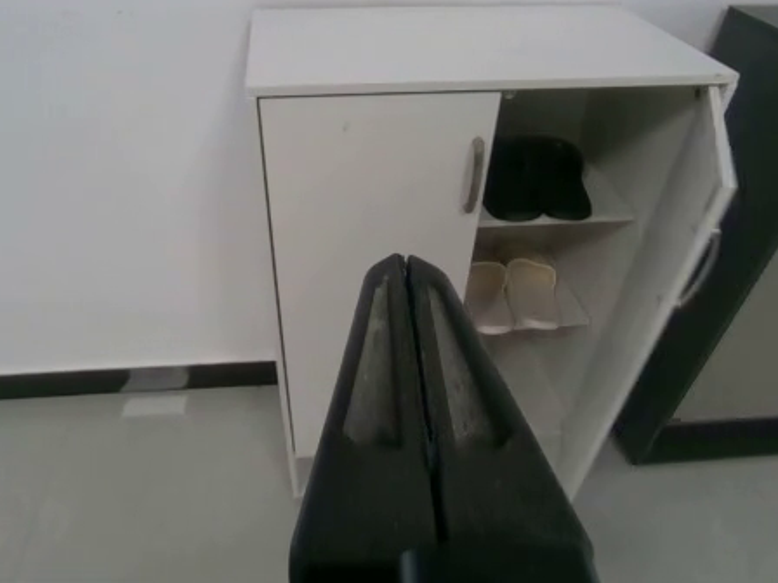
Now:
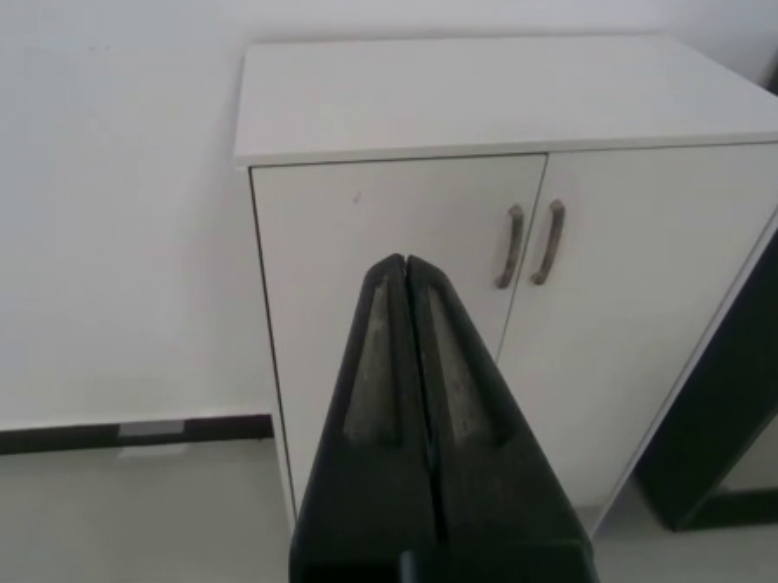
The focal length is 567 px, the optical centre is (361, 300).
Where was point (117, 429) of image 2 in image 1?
[127, 374]
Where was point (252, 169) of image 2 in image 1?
[260, 99]
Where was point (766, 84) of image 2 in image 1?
[707, 49]
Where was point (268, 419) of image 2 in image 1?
[272, 365]
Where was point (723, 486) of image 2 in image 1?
[675, 418]
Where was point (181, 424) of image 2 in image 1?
[188, 370]
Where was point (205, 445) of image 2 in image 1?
[210, 391]
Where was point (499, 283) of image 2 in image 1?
[466, 208]
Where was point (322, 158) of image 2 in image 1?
[318, 92]
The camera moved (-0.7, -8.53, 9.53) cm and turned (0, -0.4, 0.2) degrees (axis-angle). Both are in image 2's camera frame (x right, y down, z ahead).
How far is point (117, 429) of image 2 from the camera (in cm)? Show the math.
Same point in image 1: (127, 374)
Lens distortion: small
With the camera's turn undone = (127, 374) rotated by (0, 0.4, -0.2) degrees = (132, 375)
Parallax in y = 375 - 429 = -54 px
Pixels from centre = 375 - 300 = 75 px
Depth = (focal length × move down - pixels from centre × move ahead) / parallax = (567 × (-8.53) - 75 × 9.53) / (-54) = (-4836.51 - 714.75) / (-54) = -5551.26 / (-54) = 102.8 cm
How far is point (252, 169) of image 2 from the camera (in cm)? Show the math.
Same point in image 1: (260, 99)
Lens distortion: small
With the camera's turn undone = (260, 99) rotated by (0, 0.4, -0.2) degrees = (263, 100)
Parallax in y = 100 - 169 = -69 px
Pixels from centre = 100 - 300 = -200 px
Depth = (focal length × move down - pixels from centre × move ahead) / parallax = (567 × (-8.53) - (-200) × 9.53) / (-69) = (-4836.51 - (-1906)) / (-69) = -2930.51 / (-69) = 42.5 cm
